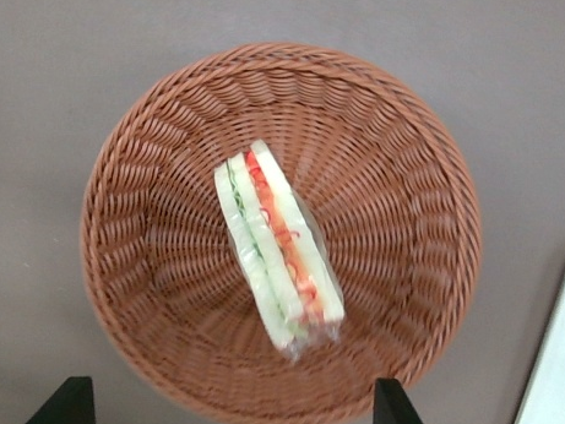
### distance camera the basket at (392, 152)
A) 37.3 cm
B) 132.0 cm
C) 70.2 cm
A)

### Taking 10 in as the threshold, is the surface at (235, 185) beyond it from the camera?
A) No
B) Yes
B)

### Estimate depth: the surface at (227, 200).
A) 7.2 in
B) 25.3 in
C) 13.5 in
C)

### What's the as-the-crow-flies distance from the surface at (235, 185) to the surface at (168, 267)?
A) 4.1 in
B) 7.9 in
A)

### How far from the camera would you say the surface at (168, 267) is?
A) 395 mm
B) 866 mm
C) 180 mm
A)

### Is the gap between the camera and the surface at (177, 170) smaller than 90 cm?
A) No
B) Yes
B)

